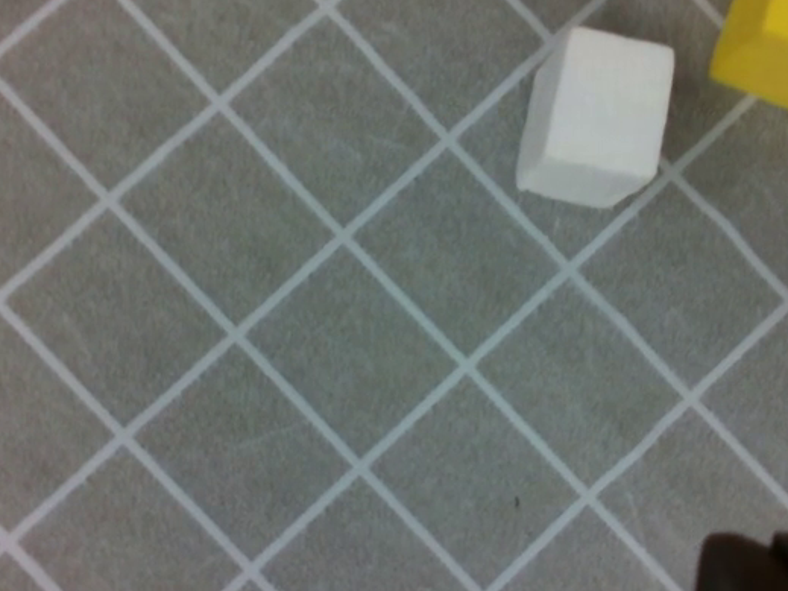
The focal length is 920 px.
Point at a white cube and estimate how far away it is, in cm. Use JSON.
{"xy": [595, 116], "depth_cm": 21.4}
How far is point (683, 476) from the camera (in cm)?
24.8
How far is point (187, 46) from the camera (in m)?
0.244
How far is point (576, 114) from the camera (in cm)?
21.4
